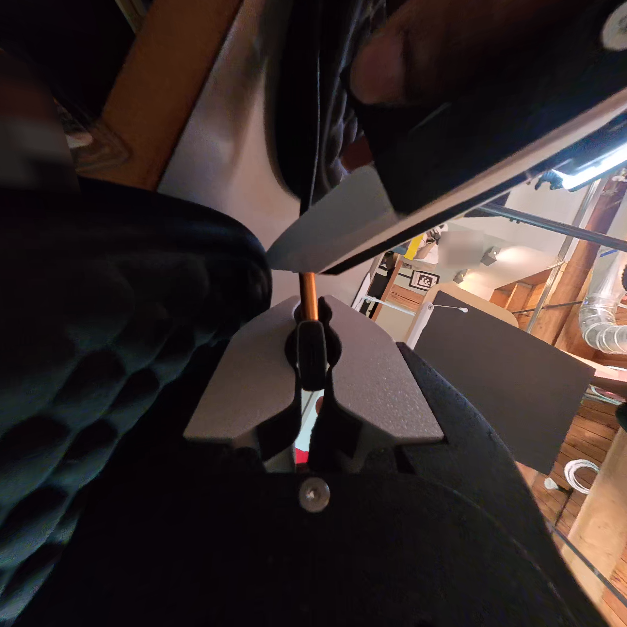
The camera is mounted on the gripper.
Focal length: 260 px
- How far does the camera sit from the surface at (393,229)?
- I'd estimate 0.070 m.
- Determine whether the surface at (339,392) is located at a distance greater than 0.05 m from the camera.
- Yes.
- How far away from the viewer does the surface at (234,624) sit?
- 0.036 m.
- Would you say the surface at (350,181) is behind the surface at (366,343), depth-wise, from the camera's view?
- No.
